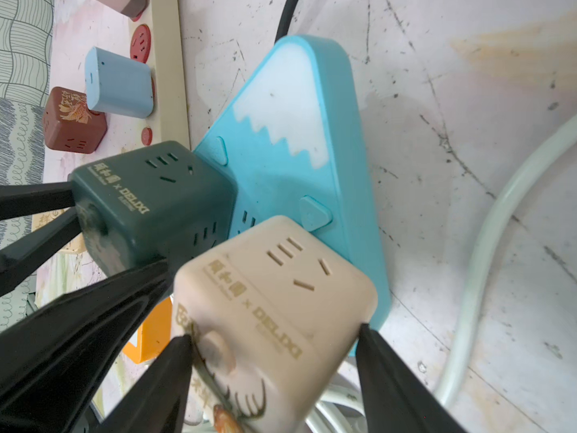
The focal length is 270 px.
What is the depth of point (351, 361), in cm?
15.4
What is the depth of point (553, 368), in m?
0.106
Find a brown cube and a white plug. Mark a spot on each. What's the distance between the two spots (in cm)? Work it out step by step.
Brown cube: pixel (75, 126), depth ≈ 34.2 cm
White plug: pixel (273, 303), depth ≈ 8.5 cm
Difference across the image ≈ 27.2 cm
Depth difference = 34.2 − 8.5 = 25.7 cm
Total distance = √(difference across the image² + depth difference²) = √(27.2² + 25.7²) = 37.4 cm
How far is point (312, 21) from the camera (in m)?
0.176
